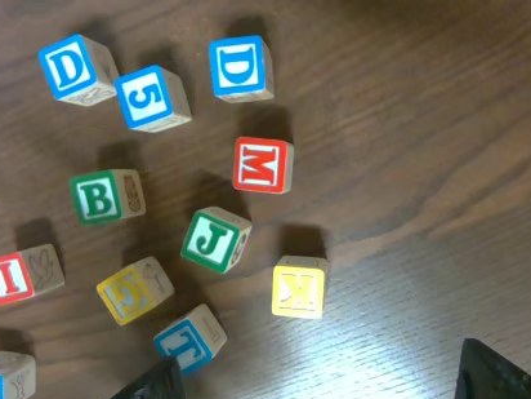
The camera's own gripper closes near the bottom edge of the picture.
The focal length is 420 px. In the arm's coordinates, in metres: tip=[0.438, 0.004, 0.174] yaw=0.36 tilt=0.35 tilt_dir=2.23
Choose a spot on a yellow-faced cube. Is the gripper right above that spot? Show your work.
Yellow-faced cube: at (300, 271)
Spot straight below the gripper: (340, 258)
Error right in the image ≈ -0.021 m
Error up in the image ≈ -0.003 m
Image right, in the arm's axes = (cos(yaw), sin(yaw)) = (cos(0.36), sin(0.36)) = (0.936, 0.352)
Image up, in the arm's axes = (-sin(yaw), cos(yaw)) = (-0.352, 0.936)
Move = error right * image right + error up * image up = -0.021 * (0.936, 0.352) + (-0.003) * (-0.352, 0.936) = (-0.019, -0.010) m
New position = tip + move = (0.438, 0.004) + (-0.019, -0.010) = (0.419, -0.006) m
Length of the move = sqrt((-0.019)^2 + (-0.010)^2) = 0.021 m
Lined up (within 0.02 m)? 0.021 >= 0.02, so no
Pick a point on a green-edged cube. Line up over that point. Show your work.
Green-edged cube: at (108, 195)
Spot straight below the gripper: (340, 258)
Error right in the image ≈ -0.140 m
Error up in the image ≈ 0.041 m
Image right, in the arm's axes = (cos(yaw), sin(yaw)) = (cos(0.36), sin(0.36)) = (0.936, 0.352)
Image up, in the arm's axes = (-sin(yaw), cos(yaw)) = (-0.352, 0.936)
Move = error right * image right + error up * image up = -0.140 * (0.936, 0.352) + 0.041 * (-0.352, 0.936) = (-0.145, -0.011) m
New position = tip + move = (0.438, 0.004) + (-0.145, -0.011) = (0.293, -0.007) m
Length of the move = sqrt((-0.145)^2 + (-0.011)^2) = 0.145 m
Already lined up (within 0.02 m)? 0.145 >= 0.02, so no
